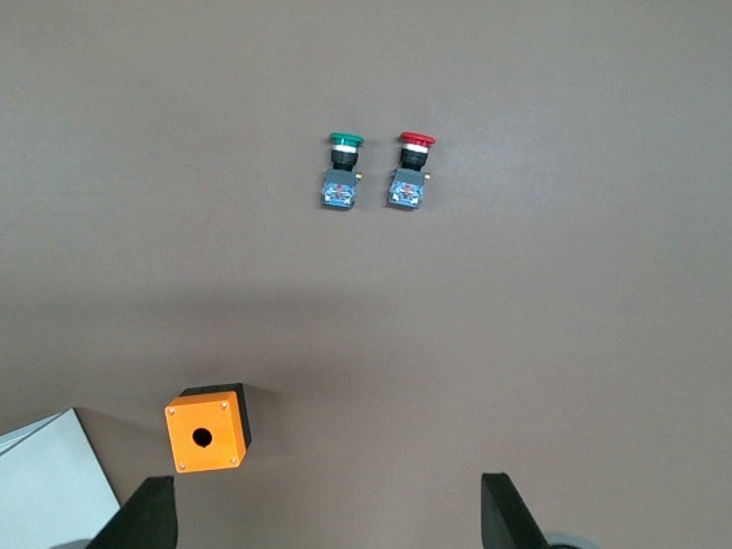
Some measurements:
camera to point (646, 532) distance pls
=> 63.5 centimeters
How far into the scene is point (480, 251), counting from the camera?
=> 59.5 centimeters
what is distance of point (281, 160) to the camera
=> 58.6 centimeters
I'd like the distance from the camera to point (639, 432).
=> 61.9 centimeters
